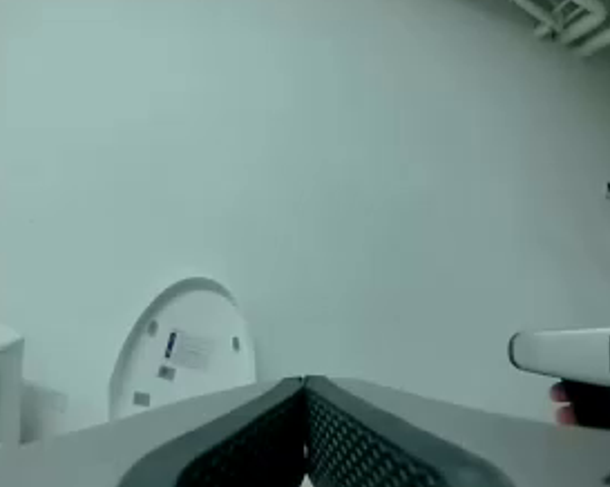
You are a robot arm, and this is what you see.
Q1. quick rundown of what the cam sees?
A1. Mostly a plain pale surface with a greenish tint, and the dark textured gripper jaws at the bottom. A white rounded piece with a printed label and small grey pads is at lower left, and some pale tubing is in the top right corner. At the right edge there's a white round-ended object with reddish fingertips just below it.

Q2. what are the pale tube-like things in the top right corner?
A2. They look like pipes.

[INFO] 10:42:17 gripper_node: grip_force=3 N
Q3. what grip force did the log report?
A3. The log reported a grip force of 3 N.

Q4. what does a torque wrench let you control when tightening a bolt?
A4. The tightening torque applied

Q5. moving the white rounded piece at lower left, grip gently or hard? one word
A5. Gently

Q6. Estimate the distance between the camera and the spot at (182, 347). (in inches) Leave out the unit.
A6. 39.7

